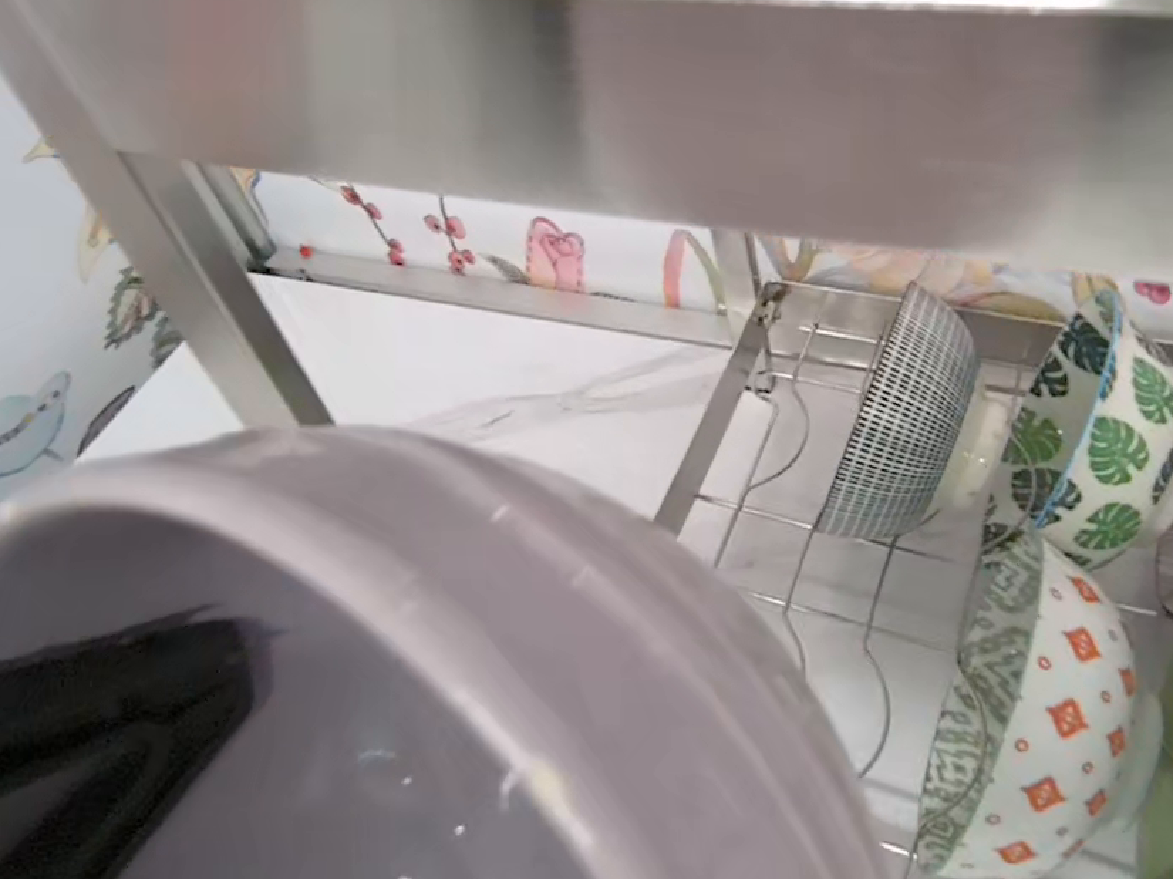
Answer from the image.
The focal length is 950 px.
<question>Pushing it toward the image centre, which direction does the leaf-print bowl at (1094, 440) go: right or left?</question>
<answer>Left.</answer>
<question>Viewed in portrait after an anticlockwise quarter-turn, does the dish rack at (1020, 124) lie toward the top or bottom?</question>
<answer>Top.</answer>
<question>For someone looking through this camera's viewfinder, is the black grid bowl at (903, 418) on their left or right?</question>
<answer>Right.</answer>
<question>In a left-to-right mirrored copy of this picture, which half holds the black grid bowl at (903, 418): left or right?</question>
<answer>Left.</answer>
